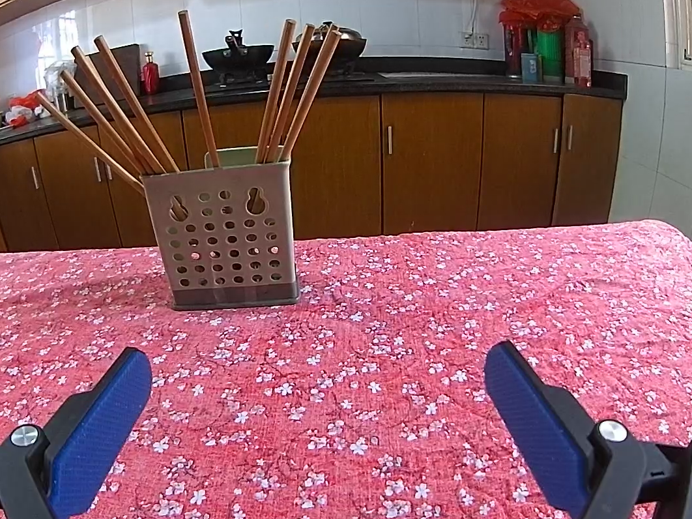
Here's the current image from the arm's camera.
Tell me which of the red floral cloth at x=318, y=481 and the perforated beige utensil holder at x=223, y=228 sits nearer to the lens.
The nearer one is the red floral cloth.
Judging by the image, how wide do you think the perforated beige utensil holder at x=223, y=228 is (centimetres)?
12.6cm wide.
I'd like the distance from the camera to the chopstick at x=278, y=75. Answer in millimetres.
Depth: 269mm.
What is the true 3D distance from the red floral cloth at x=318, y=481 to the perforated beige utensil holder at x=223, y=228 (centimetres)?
I'd say 22.5cm.
